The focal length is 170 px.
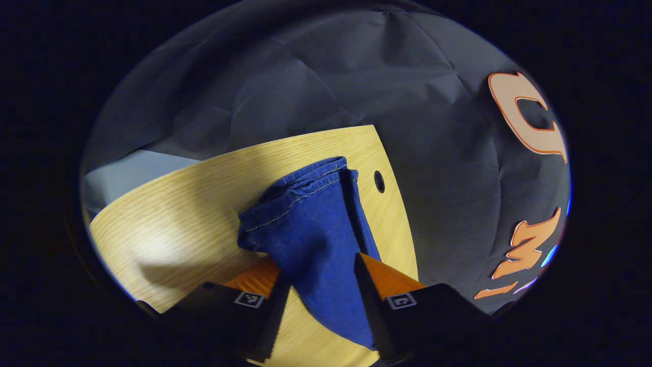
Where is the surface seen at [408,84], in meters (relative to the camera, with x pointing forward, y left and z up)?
(0.330, -0.236, 0.335)

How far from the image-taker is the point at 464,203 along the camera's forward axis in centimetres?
37.0

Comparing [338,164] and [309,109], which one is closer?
[338,164]

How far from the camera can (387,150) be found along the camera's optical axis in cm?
49.8

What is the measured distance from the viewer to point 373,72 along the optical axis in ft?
1.167

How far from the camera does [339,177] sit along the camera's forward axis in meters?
0.245

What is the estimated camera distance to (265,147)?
0.561 feet

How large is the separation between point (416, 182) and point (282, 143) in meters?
0.454

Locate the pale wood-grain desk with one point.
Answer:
(178, 229)

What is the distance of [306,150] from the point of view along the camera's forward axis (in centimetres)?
22.1

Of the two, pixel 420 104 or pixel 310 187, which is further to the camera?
pixel 420 104

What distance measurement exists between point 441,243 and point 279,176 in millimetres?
642

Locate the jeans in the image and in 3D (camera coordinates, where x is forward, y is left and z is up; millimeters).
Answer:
(310, 224), at (181, 17, -46)

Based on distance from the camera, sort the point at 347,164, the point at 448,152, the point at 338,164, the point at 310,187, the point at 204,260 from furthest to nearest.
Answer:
the point at 448,152 → the point at 347,164 → the point at 338,164 → the point at 310,187 → the point at 204,260

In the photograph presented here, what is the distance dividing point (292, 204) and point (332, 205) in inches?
2.74

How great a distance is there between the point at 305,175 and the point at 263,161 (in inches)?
2.17

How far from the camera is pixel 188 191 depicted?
0.320 feet

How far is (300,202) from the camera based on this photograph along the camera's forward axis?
17.7cm

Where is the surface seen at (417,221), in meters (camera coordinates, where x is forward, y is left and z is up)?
(0.537, -0.347, -0.145)
